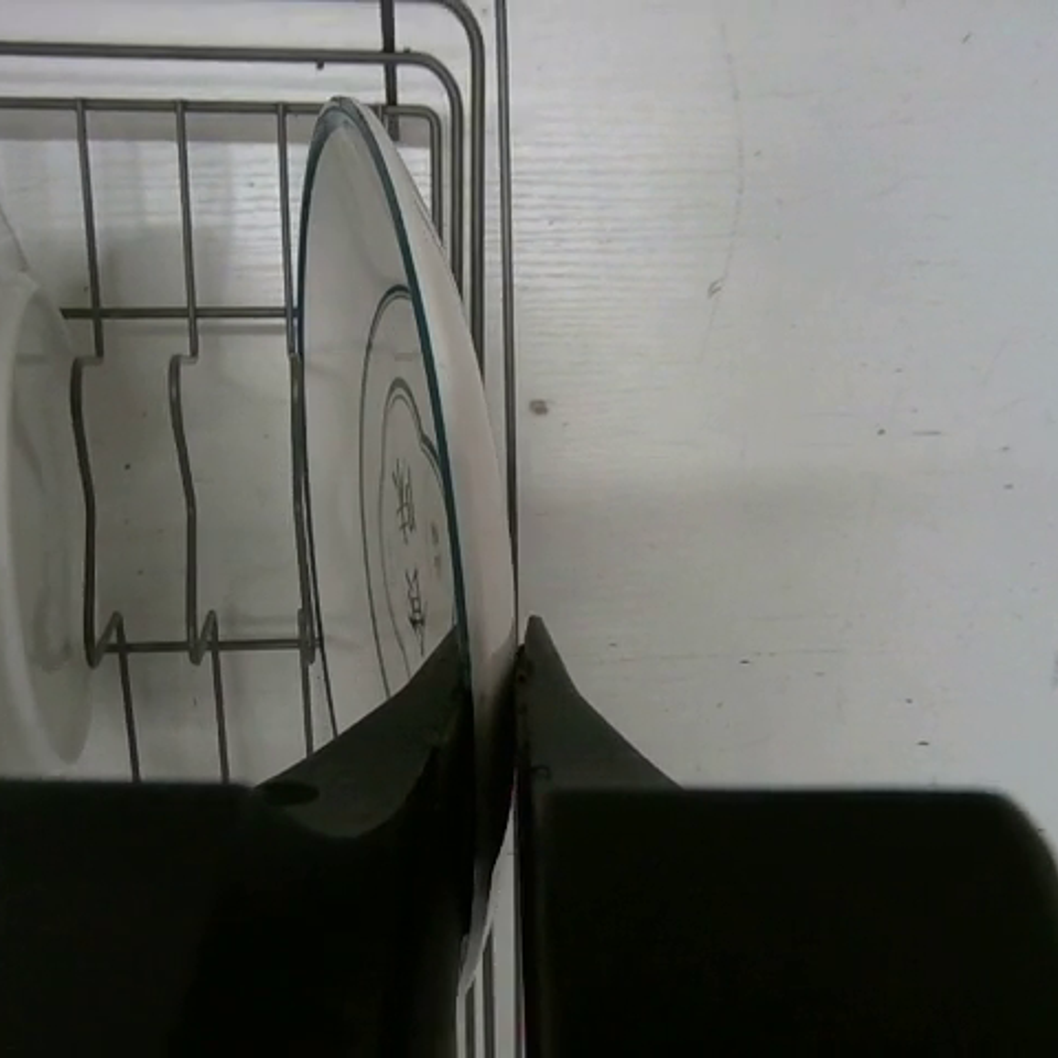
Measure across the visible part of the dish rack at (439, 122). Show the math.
Actual size ≈ 20.5 cm
Edge pixels: (195, 47), (241, 656)
Apparent size = sqrt((241 - 195)^2 + (656 - 47)^2) = 611 px
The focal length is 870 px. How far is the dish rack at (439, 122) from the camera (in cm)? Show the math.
Distance from the camera = focal length * actual size / apparent size = 870 * 20.5 / 611 = 29.2 cm
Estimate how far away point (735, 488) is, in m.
0.316
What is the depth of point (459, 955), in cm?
10.2
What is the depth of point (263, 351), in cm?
29.5
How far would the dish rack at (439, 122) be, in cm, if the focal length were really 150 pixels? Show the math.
Distance from the camera = focal length * actual size / apparent size = 150 * 20.5 / 611 = 5.0 cm
